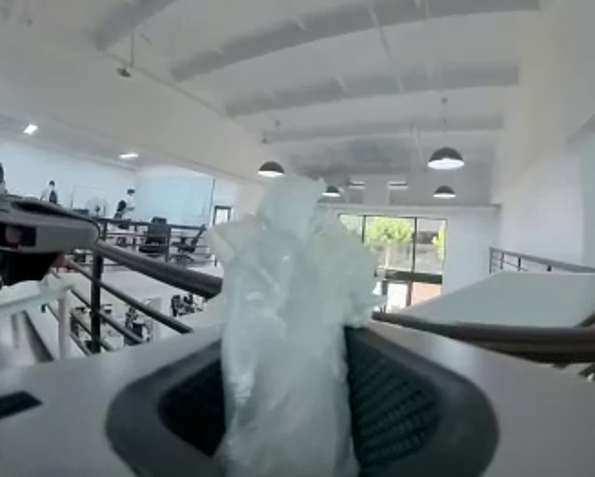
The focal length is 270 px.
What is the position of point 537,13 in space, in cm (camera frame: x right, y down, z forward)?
(252.0, -217.0, 162.1)

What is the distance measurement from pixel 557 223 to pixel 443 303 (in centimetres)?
210.4

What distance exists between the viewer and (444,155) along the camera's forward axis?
10.122 feet

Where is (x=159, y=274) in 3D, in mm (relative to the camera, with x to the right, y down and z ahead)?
(-528, 150, 1025)

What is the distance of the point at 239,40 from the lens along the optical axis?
285.7 cm

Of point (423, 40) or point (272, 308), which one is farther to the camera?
point (423, 40)

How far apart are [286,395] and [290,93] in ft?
14.87

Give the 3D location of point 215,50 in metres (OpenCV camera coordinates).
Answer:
(-1.153, -2.469, 3.056)

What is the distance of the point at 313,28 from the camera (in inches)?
99.85

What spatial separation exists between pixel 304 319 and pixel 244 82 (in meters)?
4.44

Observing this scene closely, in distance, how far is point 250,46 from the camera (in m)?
2.90

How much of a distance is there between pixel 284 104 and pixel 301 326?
4.50 meters

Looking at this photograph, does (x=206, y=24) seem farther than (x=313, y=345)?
Yes

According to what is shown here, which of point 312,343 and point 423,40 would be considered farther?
point 423,40

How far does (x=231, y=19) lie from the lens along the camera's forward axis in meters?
2.44

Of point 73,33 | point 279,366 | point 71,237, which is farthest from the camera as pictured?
point 73,33

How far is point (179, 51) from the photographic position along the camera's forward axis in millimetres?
3062

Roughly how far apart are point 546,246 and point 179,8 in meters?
5.15

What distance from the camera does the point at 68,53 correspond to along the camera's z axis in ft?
8.20

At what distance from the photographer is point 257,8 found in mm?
2261

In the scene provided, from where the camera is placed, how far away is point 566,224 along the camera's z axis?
2201mm

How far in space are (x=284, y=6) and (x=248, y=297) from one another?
10.560 feet

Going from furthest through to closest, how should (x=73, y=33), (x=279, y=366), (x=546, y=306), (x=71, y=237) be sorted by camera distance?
(x=73, y=33) → (x=546, y=306) → (x=71, y=237) → (x=279, y=366)
